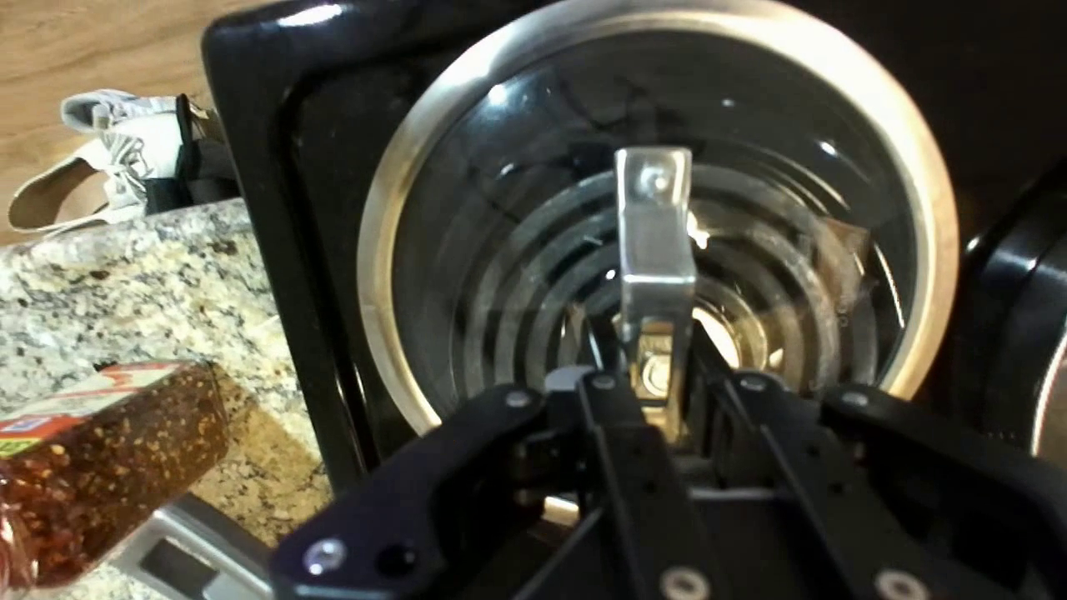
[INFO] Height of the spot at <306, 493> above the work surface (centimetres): 0.0
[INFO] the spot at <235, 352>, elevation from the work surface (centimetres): 0.0
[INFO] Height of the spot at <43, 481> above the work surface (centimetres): 10.1
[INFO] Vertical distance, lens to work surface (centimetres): 28.0
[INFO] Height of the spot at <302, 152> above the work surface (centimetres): 5.7
